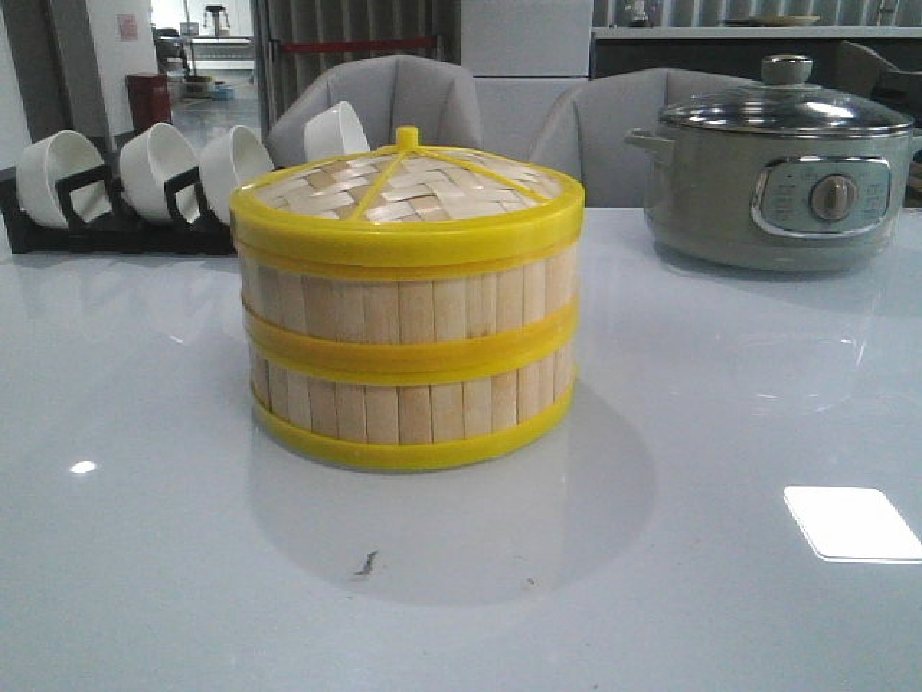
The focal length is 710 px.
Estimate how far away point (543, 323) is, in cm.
40.4
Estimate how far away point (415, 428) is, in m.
0.390
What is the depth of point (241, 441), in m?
0.435
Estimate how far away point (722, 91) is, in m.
1.086
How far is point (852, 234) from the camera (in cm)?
64.2
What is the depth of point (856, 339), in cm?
56.3
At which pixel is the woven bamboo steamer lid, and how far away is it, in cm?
(406, 205), 37.8 cm
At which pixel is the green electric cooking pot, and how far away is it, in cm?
(788, 173), 62.8 cm
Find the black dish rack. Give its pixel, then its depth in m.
(98, 218), 0.847 m
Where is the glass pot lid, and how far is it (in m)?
(787, 100), 0.696 m
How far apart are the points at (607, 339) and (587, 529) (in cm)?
23.8
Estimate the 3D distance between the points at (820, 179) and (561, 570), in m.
0.467
